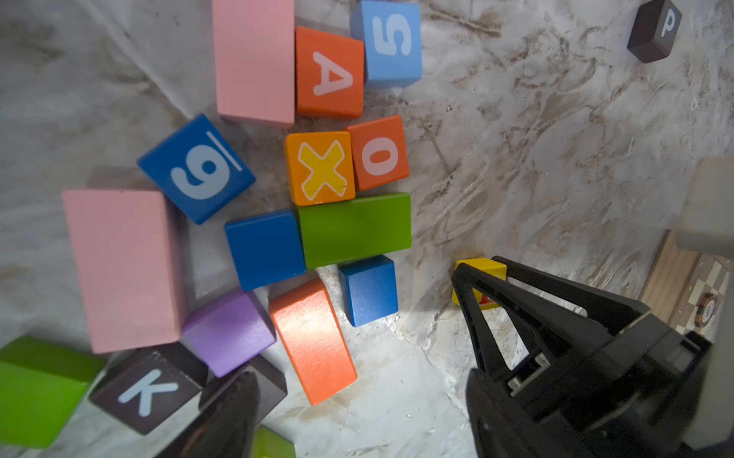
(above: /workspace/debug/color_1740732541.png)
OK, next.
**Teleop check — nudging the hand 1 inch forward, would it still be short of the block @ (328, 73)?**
Yep.

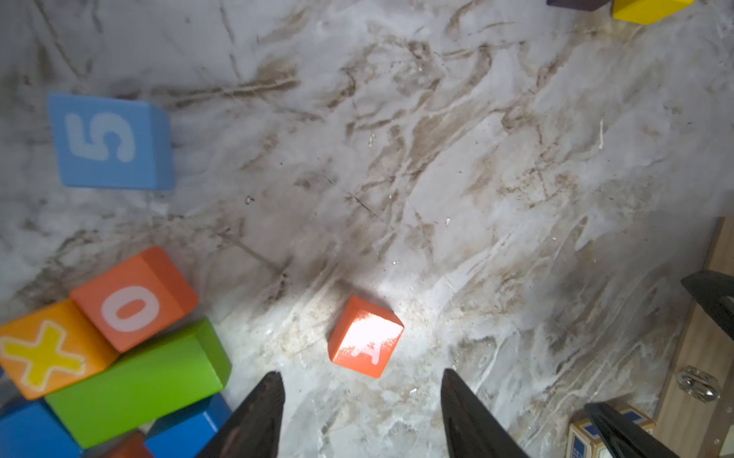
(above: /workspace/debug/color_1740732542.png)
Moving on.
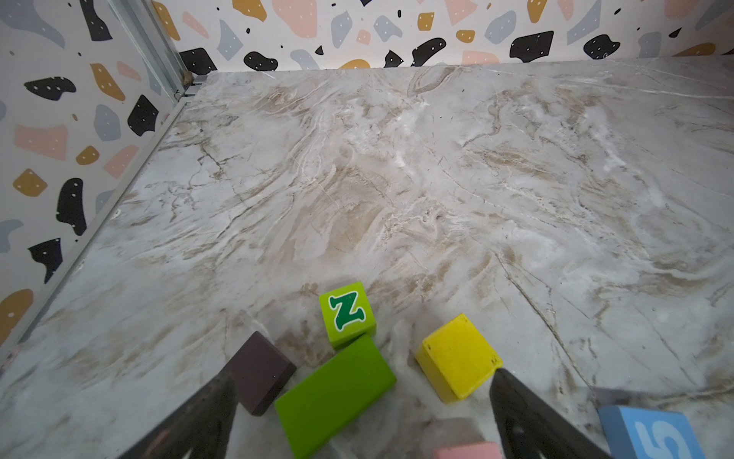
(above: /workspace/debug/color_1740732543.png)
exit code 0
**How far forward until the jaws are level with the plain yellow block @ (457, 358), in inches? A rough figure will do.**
1

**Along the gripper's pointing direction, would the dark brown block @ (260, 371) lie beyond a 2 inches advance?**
Nope.

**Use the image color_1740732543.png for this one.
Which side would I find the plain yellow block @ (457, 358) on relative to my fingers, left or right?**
right

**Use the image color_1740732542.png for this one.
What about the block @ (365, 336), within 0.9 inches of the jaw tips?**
Nope.

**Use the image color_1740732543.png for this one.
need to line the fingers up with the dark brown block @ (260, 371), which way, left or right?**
left

